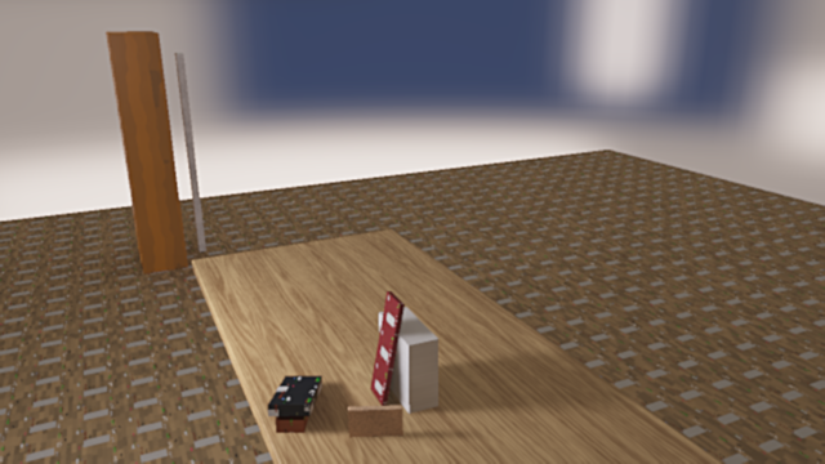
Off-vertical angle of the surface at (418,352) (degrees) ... 0
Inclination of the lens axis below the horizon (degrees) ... 19
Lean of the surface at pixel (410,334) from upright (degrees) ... 89
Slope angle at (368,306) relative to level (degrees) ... 0
